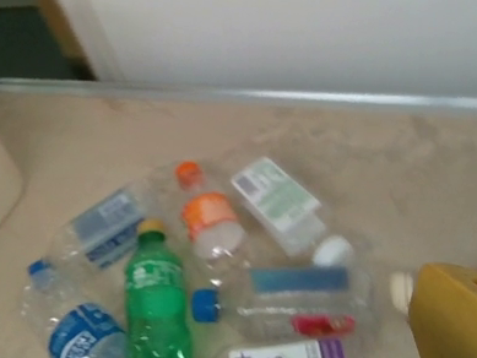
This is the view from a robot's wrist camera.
Query: In the image, does the blue-capped bottle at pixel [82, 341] appear up or down from the white cap at pixel [336, 250]?
Result: down
Query: which direction does the white cap at pixel [336, 250] need to go to line up with the gripper, right or left as seen in the picture?
Result: left
Query: Looking at the image, is the blue-capped bottle to the left or to the right of the gripper's fingertips?
Result: left
